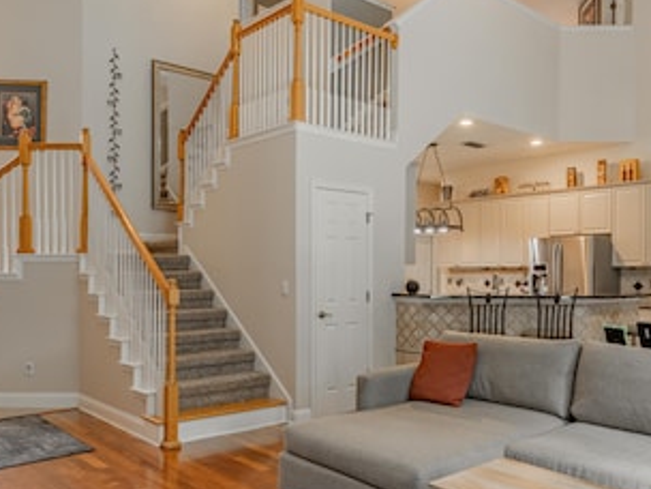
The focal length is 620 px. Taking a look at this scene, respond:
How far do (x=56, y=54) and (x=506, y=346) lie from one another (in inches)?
244

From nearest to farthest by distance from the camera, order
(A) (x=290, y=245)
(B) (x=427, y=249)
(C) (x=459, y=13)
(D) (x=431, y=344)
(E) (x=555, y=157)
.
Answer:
(D) (x=431, y=344)
(A) (x=290, y=245)
(C) (x=459, y=13)
(E) (x=555, y=157)
(B) (x=427, y=249)

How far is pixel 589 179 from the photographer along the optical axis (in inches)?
327

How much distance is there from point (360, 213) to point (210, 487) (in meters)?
3.01

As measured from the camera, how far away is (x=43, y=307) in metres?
6.35

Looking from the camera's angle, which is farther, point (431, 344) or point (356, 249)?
point (356, 249)

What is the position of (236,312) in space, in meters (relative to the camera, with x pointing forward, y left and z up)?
(6.18, 0.85, -0.68)

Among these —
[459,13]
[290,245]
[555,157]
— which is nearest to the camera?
[290,245]

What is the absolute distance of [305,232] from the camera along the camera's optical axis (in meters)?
5.55

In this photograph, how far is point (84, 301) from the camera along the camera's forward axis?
6.23m

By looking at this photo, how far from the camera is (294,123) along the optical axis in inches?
217

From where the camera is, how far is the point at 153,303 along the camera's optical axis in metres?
5.27

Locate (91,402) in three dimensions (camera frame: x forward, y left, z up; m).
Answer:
(5.98, 2.18, -1.49)

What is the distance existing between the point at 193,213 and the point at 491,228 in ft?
15.0

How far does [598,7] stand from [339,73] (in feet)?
18.0

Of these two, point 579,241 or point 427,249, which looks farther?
point 427,249

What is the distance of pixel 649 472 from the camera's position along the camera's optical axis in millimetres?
2552

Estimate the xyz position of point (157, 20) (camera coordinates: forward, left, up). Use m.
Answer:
(7.97, 2.02, 2.73)

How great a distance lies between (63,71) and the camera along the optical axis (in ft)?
24.4

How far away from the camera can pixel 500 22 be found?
24.1 feet

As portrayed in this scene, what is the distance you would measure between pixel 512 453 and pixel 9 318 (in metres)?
5.22

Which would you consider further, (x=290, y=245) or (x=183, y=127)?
(x=183, y=127)

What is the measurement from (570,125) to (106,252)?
5853mm
